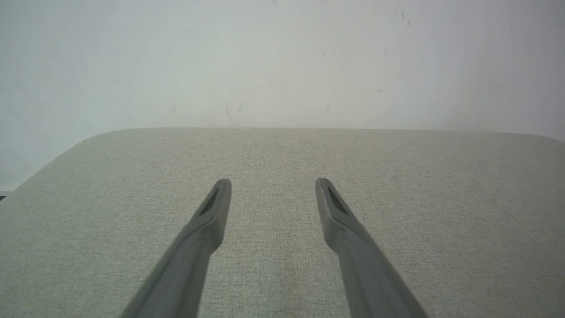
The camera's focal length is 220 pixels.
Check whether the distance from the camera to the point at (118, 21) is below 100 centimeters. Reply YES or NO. YES.
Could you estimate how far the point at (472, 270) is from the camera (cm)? About 17.9 centimeters.
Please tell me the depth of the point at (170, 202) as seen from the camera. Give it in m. About 0.245 meters.
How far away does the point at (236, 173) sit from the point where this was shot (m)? About 0.296 meters.
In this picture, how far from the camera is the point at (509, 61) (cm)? About 51.3 centimeters.
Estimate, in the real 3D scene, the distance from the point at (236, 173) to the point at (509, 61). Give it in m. About 0.719 meters.
